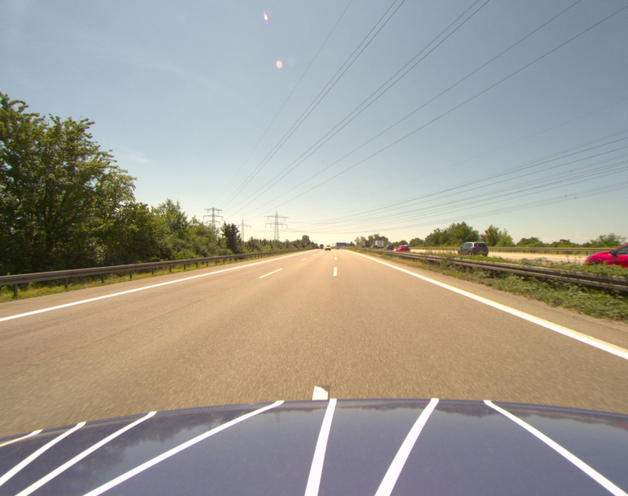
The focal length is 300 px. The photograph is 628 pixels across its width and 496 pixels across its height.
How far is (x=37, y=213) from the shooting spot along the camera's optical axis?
17.8 metres

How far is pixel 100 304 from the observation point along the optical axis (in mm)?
9975

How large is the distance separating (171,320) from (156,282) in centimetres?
960

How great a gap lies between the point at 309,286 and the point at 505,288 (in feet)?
23.0

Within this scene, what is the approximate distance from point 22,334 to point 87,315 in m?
1.63

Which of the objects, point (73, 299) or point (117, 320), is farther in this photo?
point (73, 299)

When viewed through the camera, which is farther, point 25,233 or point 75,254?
point 75,254

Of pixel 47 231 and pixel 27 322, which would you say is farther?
pixel 47 231

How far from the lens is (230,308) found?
8.58m

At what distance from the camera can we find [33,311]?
9.21m

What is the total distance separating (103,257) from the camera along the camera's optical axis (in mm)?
19911

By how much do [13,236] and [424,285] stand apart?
1944cm

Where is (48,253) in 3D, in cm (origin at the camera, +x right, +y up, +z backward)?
(-1390, -32, -1680)

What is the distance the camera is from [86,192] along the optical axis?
1986 centimetres

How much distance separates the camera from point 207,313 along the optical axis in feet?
26.2

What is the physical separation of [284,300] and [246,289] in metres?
2.99

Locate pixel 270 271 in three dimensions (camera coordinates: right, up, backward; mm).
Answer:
(-2725, -1546, -19855)

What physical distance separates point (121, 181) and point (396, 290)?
70.6ft

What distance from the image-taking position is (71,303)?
10.4 m

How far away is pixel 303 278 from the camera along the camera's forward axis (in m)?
15.2

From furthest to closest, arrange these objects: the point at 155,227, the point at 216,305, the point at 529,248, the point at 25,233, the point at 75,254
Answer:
the point at 529,248 → the point at 155,227 → the point at 75,254 → the point at 25,233 → the point at 216,305

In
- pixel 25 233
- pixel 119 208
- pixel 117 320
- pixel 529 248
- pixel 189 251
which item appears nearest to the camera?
pixel 117 320

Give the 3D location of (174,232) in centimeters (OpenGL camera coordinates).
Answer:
(-1456, 157, -3274)
